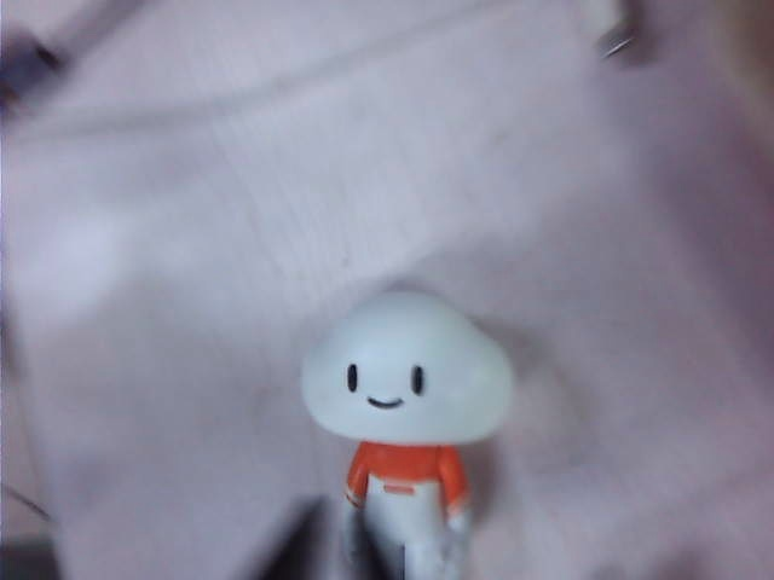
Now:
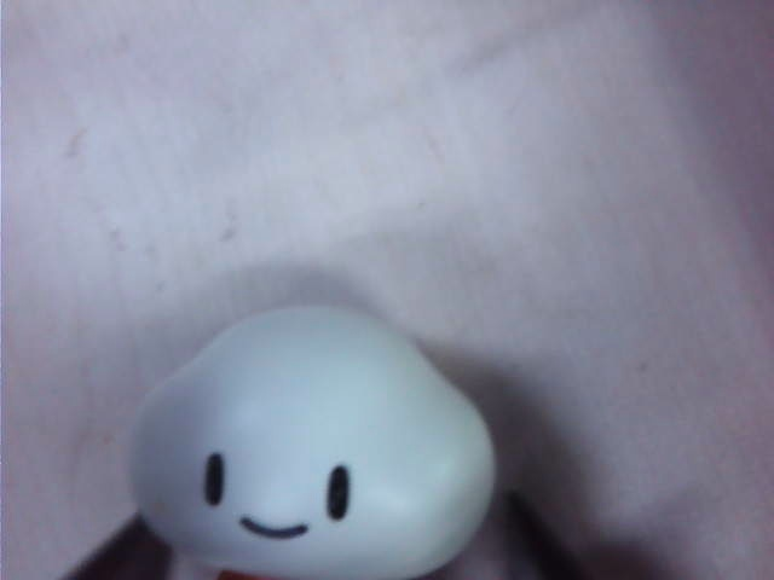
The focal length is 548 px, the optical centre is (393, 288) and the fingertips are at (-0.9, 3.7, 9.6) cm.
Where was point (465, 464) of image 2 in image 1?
[493, 372]
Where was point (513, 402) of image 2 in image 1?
[532, 352]
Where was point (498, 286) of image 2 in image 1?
[516, 279]
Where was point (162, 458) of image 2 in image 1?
[325, 371]
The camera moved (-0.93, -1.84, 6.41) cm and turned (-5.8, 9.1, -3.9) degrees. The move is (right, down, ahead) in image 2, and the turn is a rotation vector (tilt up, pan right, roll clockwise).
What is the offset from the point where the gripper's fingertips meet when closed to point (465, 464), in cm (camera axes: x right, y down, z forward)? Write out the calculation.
In image 1: (493, 372)
Lens distortion: small
Corrected for the turn = (493, 372) rotated by (5.8, -9.1, 3.9) degrees = (400, 318)
Parallax in y = 318 - 464 = -146 px
Pixels from centre = 318 - 288 = 30 px
Depth = (focal length × move down - pixels from centre × move ahead) / parallax = (548 × (-1.84) - 30 × 6.41) / (-146) = (-1008.32 - 192.3) / (-146) = -1200.62 / (-146) = 8.2 cm
Right of the camera = (x - centre x) × depth / focal length = (465 - 393) × 8.2 / 548 = 1.1 cm
Down from the camera = (y - centre y) × depth / focal length = (464 - 288) × 8.2 / 548 = 2.6 cm
Offset = (right, down, depth) - fingertips = (1.1, 2.6, 8.2) - (-0.9, 3.7, 9.6) = (2.0, -1.1, -1.4) cm
Between the fingers? maybe
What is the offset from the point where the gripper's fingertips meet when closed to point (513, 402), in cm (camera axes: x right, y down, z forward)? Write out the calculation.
In image 1: (532, 352)
Lens distortion: small
Corrected for the turn = (532, 352) rotated by (5.8, -9.1, 3.9) degrees = (439, 301)
Parallax in y = 301 - 402 = -101 px
Pixels from centre = 301 - 288 = 13 px
Depth = (focal length × move down - pixels from centre × move ahead) / parallax = (548 × (-1.84) - 13 × 6.41) / (-101) = (-1008.32 - 83.33) / (-101) = -1091.65 / (-101) = 10.8 cm
Right of the camera = (x - centre x) × depth / focal length = (513 - 393) × 10.8 / 548 = 2.4 cm
Down from the camera = (y - centre y) × depth / focal length = (402 - 288) × 10.8 / 548 = 2.2 cm
Offset = (right, down, depth) - fingertips = (2.4, 2.2, 10.8) - (-0.9, 3.7, 9.6) = (3.3, -1.5, 1.2) cm
Between the fingers? no
